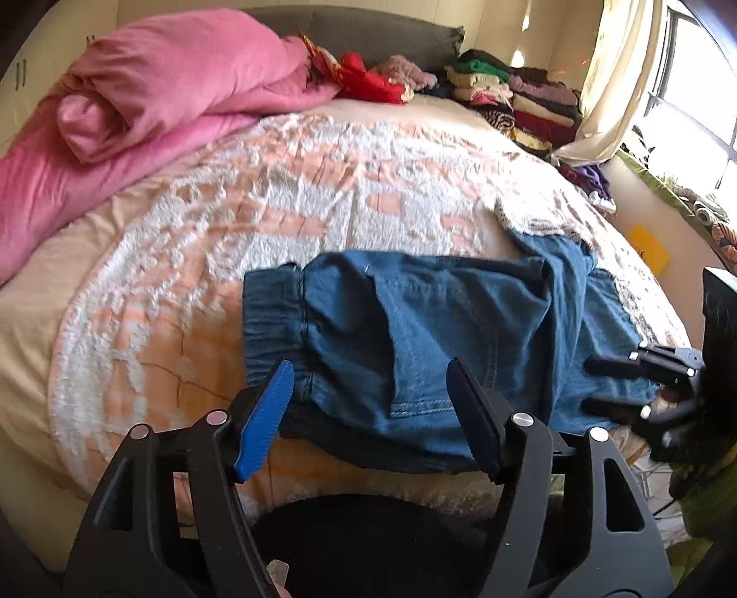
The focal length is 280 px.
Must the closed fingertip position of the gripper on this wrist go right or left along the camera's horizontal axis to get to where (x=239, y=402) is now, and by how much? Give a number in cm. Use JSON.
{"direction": "left", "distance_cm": 4.1}

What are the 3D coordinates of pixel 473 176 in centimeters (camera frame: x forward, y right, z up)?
(47.0, 19.6, 21.7)

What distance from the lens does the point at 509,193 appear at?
457mm

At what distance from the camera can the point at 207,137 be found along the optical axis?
448 mm

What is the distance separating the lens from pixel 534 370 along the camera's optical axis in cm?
20.1

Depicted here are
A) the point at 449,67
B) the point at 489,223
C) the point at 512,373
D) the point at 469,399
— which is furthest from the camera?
the point at 449,67

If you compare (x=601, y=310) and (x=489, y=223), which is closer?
(x=601, y=310)

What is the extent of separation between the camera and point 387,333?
162 mm

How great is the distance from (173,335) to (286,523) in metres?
0.16

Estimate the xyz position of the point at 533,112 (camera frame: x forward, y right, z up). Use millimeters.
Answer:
(1319, 1065, 1173)

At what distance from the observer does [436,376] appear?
0.18m

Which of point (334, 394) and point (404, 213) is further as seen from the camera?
point (404, 213)

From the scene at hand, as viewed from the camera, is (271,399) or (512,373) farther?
(512,373)

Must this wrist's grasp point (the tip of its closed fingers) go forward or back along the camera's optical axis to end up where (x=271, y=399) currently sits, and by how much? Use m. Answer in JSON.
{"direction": "back", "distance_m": 0.043}

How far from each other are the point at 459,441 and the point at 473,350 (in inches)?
3.02

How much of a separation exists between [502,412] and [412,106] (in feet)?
4.10

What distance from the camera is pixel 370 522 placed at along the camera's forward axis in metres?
0.12

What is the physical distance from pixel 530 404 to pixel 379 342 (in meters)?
0.14

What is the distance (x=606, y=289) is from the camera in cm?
29.6

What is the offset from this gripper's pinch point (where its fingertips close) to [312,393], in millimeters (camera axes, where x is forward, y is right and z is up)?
(10, -28, -17)

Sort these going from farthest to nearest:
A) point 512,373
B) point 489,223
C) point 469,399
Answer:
point 489,223, point 512,373, point 469,399

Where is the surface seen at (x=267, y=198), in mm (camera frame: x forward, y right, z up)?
(307, -118, 112)

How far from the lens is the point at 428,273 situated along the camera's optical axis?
9.32 inches

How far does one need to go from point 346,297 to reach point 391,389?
6.4cm

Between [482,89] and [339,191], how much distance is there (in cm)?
166.0

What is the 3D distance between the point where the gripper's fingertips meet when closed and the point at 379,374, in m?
0.02

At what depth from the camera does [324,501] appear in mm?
143
